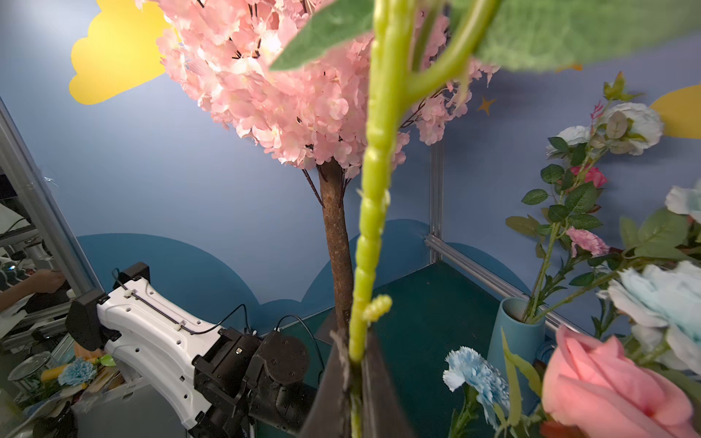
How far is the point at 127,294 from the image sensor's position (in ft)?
1.243

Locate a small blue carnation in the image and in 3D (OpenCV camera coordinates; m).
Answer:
[474, 372], at (0.130, 0.161, 0.257)

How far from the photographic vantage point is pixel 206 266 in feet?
2.288

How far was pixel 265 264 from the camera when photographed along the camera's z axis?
2.503 feet

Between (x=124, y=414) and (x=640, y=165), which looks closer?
(x=640, y=165)

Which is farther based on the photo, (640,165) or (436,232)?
(436,232)

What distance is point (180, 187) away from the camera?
0.624m

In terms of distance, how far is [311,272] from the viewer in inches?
32.57

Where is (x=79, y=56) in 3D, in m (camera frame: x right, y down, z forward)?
(-0.551, -0.286, 0.496)

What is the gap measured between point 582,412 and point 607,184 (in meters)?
0.529

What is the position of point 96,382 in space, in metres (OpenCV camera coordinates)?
(-0.687, 0.443, 0.666)

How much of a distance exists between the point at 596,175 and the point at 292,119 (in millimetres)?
559

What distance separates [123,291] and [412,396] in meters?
0.601

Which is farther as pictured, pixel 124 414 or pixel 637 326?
pixel 124 414

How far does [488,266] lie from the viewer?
796mm

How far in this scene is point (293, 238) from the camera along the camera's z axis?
2.551 feet

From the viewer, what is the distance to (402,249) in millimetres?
956

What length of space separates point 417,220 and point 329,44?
928mm
